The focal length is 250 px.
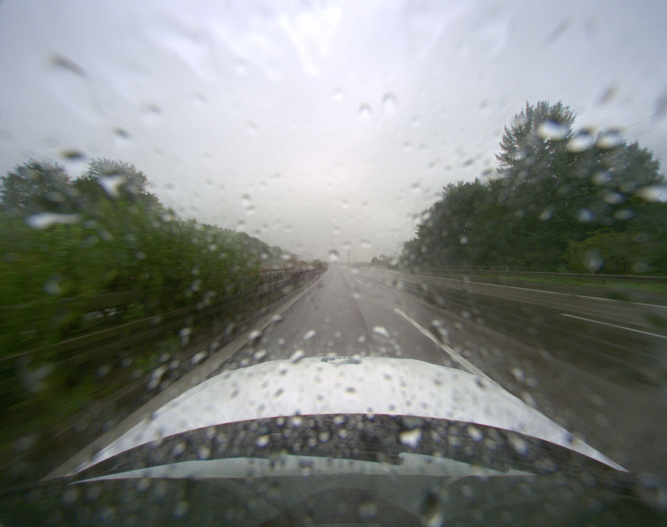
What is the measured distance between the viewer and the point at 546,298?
10.0 m

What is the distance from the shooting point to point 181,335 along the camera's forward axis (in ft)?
14.4

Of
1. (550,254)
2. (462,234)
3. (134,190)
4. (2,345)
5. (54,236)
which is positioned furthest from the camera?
(462,234)

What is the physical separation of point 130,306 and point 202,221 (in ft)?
6.42

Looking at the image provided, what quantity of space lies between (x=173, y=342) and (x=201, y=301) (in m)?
1.52

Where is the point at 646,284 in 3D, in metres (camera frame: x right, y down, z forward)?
(15.12, 1.10, 12.24)

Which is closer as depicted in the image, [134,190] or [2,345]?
[2,345]

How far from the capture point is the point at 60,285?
9.14 ft

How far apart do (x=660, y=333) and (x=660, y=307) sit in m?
4.42

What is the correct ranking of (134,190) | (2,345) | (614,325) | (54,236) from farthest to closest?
(614,325), (54,236), (134,190), (2,345)

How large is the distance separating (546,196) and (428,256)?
2434 cm

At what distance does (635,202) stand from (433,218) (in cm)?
2348

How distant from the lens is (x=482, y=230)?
28.5m

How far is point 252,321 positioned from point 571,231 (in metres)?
32.2

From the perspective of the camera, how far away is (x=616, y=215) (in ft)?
76.2

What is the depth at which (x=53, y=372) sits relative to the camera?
2.26 metres

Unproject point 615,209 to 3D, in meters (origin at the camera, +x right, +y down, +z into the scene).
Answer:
(26.65, -4.97, 23.97)

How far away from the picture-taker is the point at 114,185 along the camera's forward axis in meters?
3.24

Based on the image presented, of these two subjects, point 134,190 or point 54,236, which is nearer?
point 134,190

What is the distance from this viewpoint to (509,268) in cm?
2584

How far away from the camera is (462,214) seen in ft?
129

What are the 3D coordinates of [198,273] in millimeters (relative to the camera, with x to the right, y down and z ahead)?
(-2455, 204, 4373)

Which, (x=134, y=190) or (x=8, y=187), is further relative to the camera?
(x=8, y=187)
